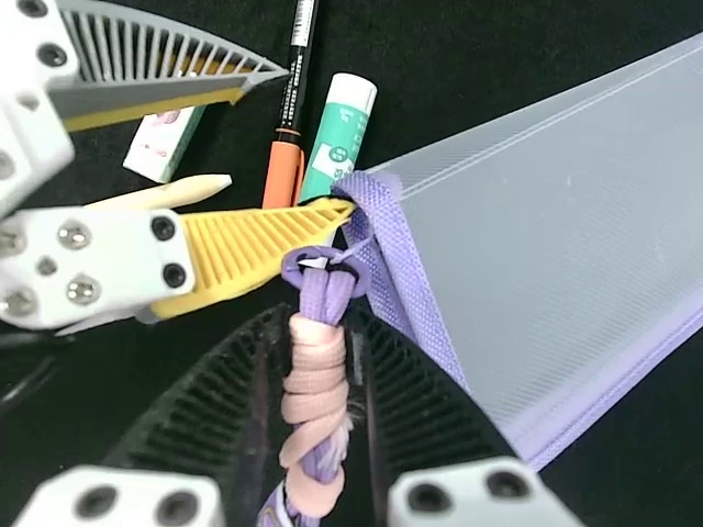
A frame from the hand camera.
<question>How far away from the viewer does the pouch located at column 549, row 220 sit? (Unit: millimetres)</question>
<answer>232</answer>
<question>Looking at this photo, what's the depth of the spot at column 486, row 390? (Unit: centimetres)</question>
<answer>22.7</answer>
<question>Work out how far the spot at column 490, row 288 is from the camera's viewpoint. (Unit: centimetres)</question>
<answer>22.3</answer>
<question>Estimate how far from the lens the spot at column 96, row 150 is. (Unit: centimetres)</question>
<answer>21.4</answer>
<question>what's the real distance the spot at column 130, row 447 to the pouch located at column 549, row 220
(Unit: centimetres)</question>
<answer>20.5</answer>
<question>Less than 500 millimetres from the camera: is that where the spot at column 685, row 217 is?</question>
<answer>yes</answer>
